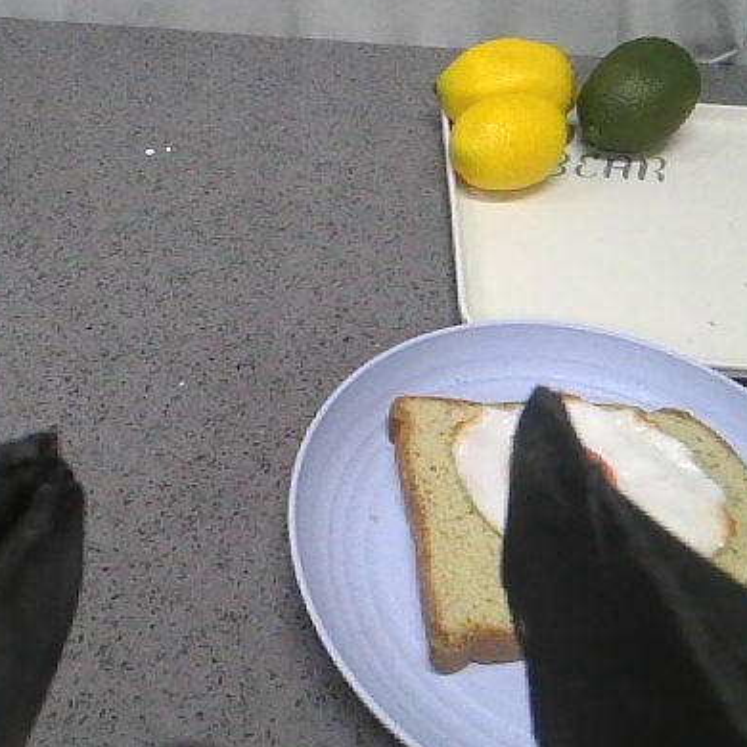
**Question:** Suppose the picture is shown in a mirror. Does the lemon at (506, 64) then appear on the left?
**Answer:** yes

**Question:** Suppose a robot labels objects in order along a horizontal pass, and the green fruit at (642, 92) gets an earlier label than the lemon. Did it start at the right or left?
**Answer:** right

